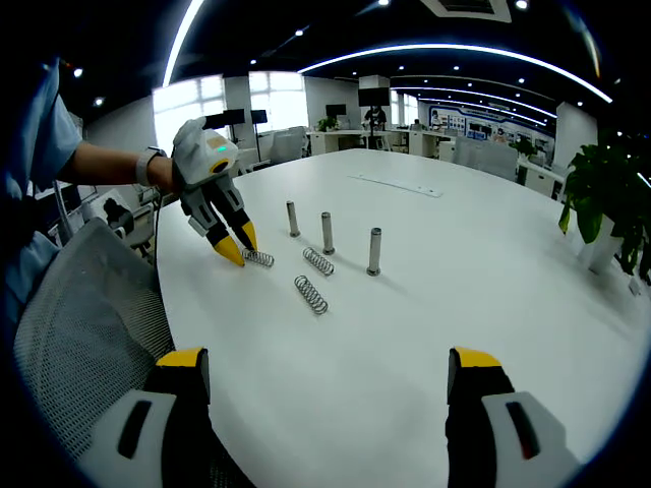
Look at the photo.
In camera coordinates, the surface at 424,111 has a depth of 5.89 m.
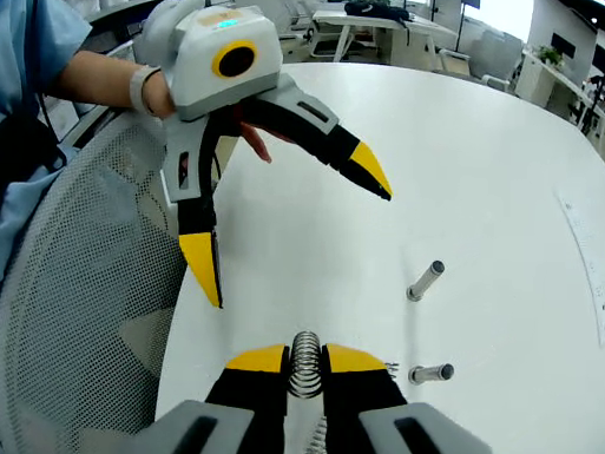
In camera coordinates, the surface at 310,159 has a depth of 0.34 m.
